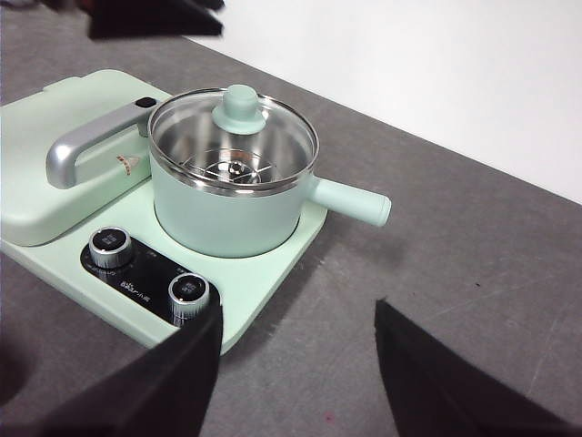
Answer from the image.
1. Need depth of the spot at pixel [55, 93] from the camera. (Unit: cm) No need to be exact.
Close to 47 centimeters.
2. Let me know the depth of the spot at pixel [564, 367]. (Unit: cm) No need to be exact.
44 centimeters from the camera.
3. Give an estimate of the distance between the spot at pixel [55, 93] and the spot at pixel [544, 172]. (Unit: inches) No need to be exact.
Roughly 28 inches.
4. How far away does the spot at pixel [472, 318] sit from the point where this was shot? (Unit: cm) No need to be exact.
About 47 centimeters.
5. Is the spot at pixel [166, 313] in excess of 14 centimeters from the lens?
Yes.
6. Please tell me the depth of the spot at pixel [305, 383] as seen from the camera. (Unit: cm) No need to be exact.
Roughly 38 centimeters.
